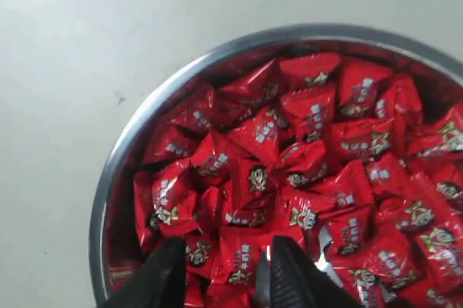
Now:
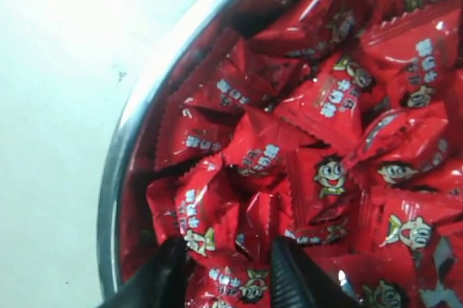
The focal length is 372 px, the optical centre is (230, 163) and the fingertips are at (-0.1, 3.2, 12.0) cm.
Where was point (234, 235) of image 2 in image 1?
[191, 214]
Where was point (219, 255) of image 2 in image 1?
[179, 225]
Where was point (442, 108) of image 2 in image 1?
[322, 143]
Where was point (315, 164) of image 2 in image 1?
[249, 169]
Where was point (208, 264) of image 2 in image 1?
[169, 233]
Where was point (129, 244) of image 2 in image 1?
[114, 215]
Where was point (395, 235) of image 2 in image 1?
[295, 220]
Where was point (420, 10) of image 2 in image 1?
[313, 89]
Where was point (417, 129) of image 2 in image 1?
[309, 154]
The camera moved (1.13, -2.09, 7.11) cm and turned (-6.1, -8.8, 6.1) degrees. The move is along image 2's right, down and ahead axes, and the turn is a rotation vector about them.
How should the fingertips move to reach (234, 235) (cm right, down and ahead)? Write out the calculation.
Same point in image 1: (191, 214)
Lens distortion: small
Without the rotation = (191, 214) rotated by (6.1, 8.8, -6.1) degrees = (252, 175)
Shift in y = 175 - 235 = -60 px
Pixels from centre = 175 - 163 = 12 px
Depth = (focal length × move down - pixels from centre × move ahead) / shift = (372 × (-2.09) - 12 × 7.11) / (-60) = (-777.48 - 85.32) / (-60) = -862.8 / (-60) = 14.4 cm
Right of the camera = (x - centre x) × depth / focal length = (234 - 230) × 14.4 / 372 = 0.2 cm
Down from the camera = (y - centre y) × depth / focal length = (235 - 163) × 14.4 / 372 = 2.8 cm
From the fingertips = (right, down, depth) - fingertips = (0.2, 2.8, 14.4) - (-0.1, 3.2, 12.0) = (0.3, -0.4, 2.4) cm
Would closing now pinch that exact spot? no
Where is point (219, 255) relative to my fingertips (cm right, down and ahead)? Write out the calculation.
Same point in image 1: (179, 225)
Lens distortion: small
Without the rotation = (179, 225) rotated by (6.1, 8.8, -6.1) degrees = (241, 186)
Shift in y = 186 - 255 = -69 px
Pixels from centre = 186 - 163 = 23 px
Depth = (focal length × move down - pixels from centre × move ahead) / shift = (372 × (-2.09) - 23 × 7.11) / (-69) = (-777.48 - 163.53) / (-69) = -941.01 / (-69) = 13.6 cm
Right of the camera = (x - centre x) × depth / focal length = (219 - 230) × 13.6 / 372 = -0.4 cm
Down from the camera = (y - centre y) × depth / focal length = (255 - 163) × 13.6 / 372 = 3.4 cm
From the fingertips = (right, down, depth) - fingertips = (-0.4, 3.4, 13.6) - (-0.1, 3.2, 12.0) = (-0.3, 0.2, 1.6) cm
Would closing now pinch that exact spot? maybe
